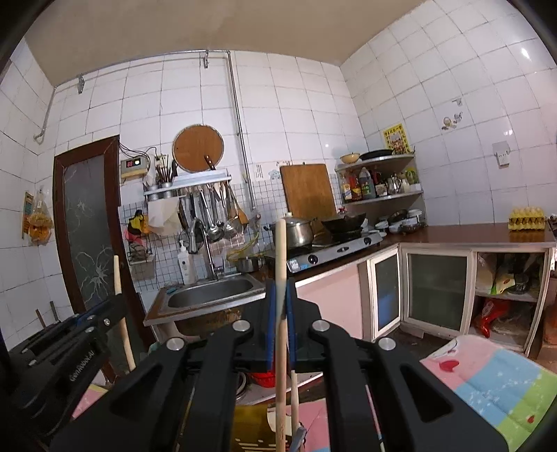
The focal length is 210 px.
**Question:** What is the depth value of the point at 259,315?
[A] 0.3ft [B] 0.1ft
**Answer:** [A]

**Question:** Find the distance between the point at 338,145 and the camera.
[A] 10.0ft [B] 6.1ft [C] 26.8ft [D] 16.4ft
**Answer:** [B]

**Question:** Say how far the point at 108,253 is from the point at 338,145.
[A] 12.5ft [B] 6.9ft
**Answer:** [B]

**Question:** Tell me the distance from the viewpoint to the point at 343,285.
[A] 3.9ft [B] 7.4ft [C] 14.3ft
**Answer:** [A]

**Question:** The point at 108,253 is it farther from camera than the point at 328,202?
[A] No [B] Yes
**Answer:** [A]

**Question:** Now find how far the point at 259,315 is from the point at 343,285.
[A] 3.9ft [B] 8.0ft
**Answer:** [A]

**Question:** Is the point at 254,268 more than 2ft from where the picture was taken?
[A] No [B] Yes
**Answer:** [B]

**Question:** From the camera, how far is the point at 387,77?
[A] 7.4ft [B] 4.9ft [C] 3.3ft
**Answer:** [B]

